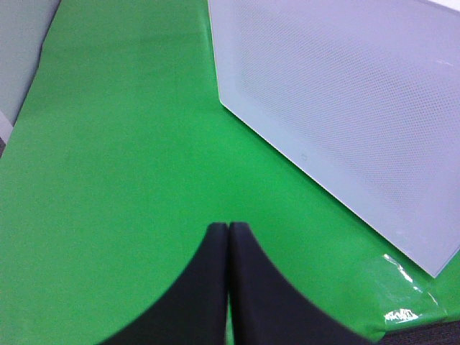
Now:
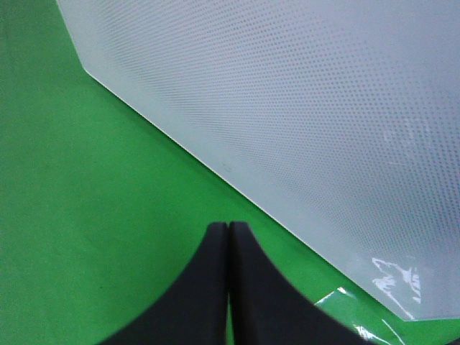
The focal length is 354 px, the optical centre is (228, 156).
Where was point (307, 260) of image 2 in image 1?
[361, 232]
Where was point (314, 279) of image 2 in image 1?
[364, 245]
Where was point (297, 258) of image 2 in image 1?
[353, 230]
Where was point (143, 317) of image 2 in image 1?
on the gripper
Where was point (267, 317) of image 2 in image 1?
on the gripper
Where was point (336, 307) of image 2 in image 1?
[380, 267]
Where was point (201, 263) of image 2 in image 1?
on the gripper
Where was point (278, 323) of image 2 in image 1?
on the gripper
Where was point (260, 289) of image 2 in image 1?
on the gripper
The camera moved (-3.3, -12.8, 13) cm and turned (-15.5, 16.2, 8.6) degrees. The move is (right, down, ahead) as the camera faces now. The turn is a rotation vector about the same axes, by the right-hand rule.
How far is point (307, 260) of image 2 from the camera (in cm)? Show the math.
In image 1: (361, 232)
Lens distortion: small
With the camera's turn undone = (361, 232) rotated by (15.5, -16.2, -8.6) degrees = (256, 121)
Parallax in y = 121 − 260 = -139 px
Pixels from centre = 121 − 156 = -35 px
Depth = (focal length × move down − pixels from centre × move ahead) / parallax = (354 × (-12.8) − (-35) × 13) / (-139) = (-4531.2 − (-455)) / (-139) = -4076.2 / (-139) = 29.3 cm
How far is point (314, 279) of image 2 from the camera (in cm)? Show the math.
In image 1: (364, 245)
Lens distortion: small
With the camera's turn undone = (364, 245) rotated by (15.5, -16.2, -8.6) degrees = (260, 132)
Parallax in y = 132 − 279 = -147 px
Pixels from centre = 132 − 156 = -24 px
Depth = (focal length × move down − pixels from centre × move ahead) / parallax = (354 × (-12.8) − (-24) × 13) / (-147) = (-4531.2 − (-312)) / (-147) = -4219.2 / (-147) = 28.7 cm
